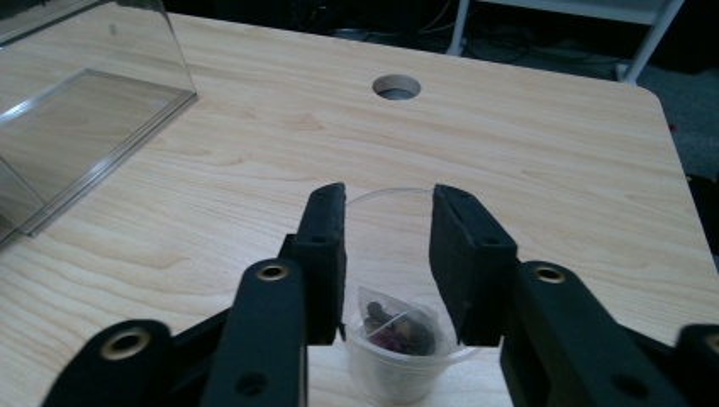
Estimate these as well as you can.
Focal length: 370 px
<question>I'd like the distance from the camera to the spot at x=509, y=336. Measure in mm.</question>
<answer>74 mm.</answer>
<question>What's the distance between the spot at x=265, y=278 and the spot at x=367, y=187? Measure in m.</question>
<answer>0.220 m.</answer>
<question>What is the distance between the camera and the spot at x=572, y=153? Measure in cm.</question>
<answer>31.2 cm.</answer>
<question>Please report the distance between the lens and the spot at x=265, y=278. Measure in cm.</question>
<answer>6.9 cm.</answer>
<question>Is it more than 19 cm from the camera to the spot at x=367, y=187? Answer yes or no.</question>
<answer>Yes.</answer>
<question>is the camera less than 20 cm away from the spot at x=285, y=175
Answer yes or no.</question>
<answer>No.</answer>
